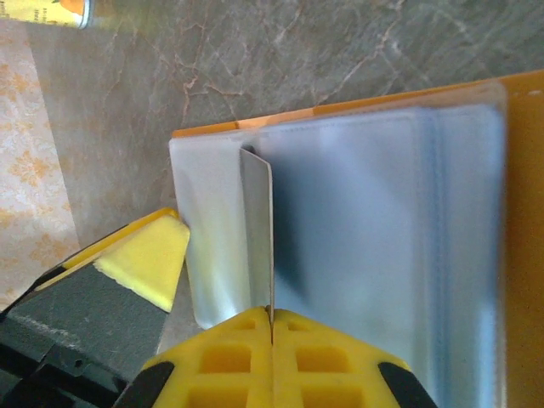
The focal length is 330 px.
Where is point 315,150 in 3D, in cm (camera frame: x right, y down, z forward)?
(1.1, -1.4, 9.1)

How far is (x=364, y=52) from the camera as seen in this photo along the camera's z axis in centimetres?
8.1

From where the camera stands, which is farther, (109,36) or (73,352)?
(109,36)

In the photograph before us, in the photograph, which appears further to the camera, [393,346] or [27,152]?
[27,152]

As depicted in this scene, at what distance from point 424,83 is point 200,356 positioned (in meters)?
0.074

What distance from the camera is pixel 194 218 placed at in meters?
0.152

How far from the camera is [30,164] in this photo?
1.789 ft

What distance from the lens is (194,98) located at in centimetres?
14.9

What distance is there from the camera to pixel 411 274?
0.075 meters

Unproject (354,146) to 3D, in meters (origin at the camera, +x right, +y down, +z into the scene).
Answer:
(0.019, -0.013, 0.080)

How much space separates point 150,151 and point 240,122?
0.322 ft

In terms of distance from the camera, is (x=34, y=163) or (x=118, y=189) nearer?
(x=118, y=189)

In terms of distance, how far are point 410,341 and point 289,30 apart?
9.1 centimetres

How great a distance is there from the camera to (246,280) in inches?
5.14

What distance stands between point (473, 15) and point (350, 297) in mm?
70

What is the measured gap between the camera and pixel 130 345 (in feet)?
0.429

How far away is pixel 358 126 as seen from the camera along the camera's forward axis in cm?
7.8

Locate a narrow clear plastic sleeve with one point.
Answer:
[212, 238]
